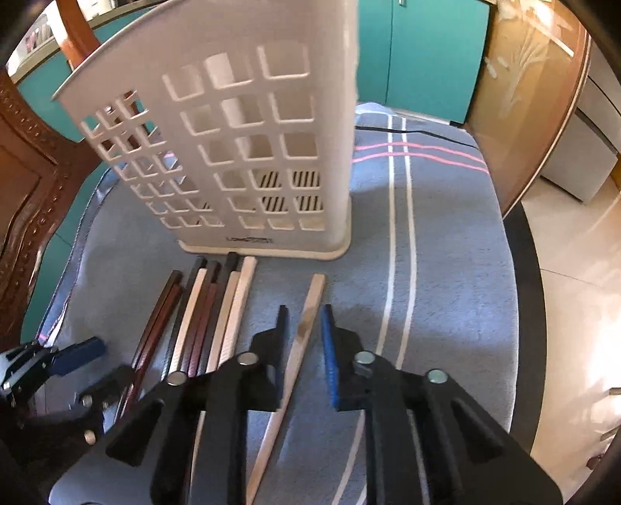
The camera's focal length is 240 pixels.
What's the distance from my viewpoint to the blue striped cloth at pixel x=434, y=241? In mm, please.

about 146 millimetres

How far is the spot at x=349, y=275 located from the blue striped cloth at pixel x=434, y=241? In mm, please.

about 64 millimetres

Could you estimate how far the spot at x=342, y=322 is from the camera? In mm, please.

about 134 millimetres

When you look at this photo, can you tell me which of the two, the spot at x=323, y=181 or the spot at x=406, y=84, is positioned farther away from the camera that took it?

the spot at x=406, y=84

